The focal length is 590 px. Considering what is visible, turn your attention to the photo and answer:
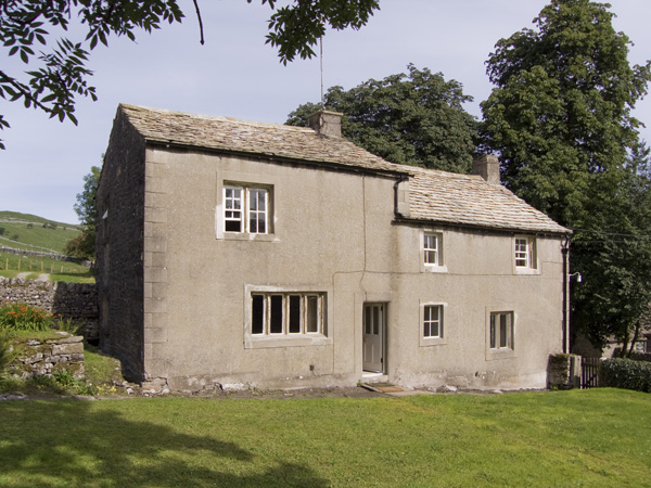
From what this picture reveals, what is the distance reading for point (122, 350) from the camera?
15781 millimetres

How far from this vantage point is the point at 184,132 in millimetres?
14953

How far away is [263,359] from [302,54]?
380 inches

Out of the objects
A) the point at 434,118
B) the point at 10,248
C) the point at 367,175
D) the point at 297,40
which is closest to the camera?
the point at 297,40

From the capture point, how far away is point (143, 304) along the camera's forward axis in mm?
13680

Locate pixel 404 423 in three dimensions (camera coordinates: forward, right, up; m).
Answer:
(11.64, 1.56, -3.55)

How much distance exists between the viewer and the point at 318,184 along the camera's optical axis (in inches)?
639

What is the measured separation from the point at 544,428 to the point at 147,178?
33.9 feet

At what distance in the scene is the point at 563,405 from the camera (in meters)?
15.0

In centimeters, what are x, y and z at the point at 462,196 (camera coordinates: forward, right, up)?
(2144, 500, 172)

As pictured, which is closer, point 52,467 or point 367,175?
point 52,467

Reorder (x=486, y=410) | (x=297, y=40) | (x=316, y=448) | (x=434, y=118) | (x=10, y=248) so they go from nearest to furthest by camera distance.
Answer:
(x=297, y=40)
(x=316, y=448)
(x=486, y=410)
(x=434, y=118)
(x=10, y=248)

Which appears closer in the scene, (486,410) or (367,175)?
(486,410)

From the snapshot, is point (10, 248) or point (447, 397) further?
point (10, 248)

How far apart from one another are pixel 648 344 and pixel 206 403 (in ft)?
103

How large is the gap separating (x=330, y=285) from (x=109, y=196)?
7681mm

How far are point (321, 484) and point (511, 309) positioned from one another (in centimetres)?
1458

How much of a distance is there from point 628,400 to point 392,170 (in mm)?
9371

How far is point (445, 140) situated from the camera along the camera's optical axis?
31.7 metres

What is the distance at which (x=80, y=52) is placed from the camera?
5219mm

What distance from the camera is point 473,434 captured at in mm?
11086

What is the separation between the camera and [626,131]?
3234 centimetres

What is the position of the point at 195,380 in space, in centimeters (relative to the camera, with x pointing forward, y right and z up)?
(1404, -309, -325)
